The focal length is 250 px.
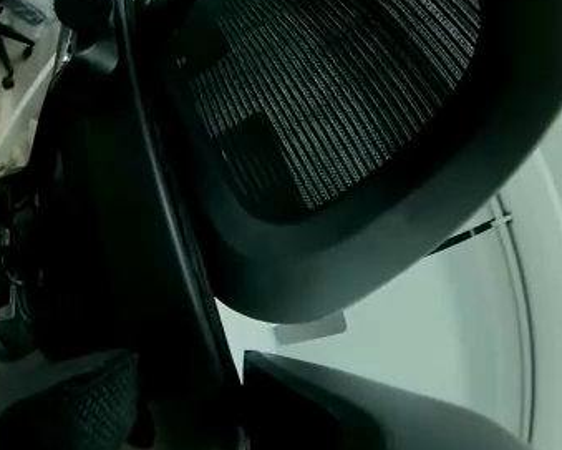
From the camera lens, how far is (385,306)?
1005 millimetres

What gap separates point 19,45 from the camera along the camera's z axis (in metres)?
0.742

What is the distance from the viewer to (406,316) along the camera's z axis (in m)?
0.981

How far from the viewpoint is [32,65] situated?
0.792m

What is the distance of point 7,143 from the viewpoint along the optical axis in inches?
21.46

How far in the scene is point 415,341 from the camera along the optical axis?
96.0 cm

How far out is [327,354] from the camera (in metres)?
1.024

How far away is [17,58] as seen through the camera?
0.731 metres

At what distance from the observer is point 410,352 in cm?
95.6
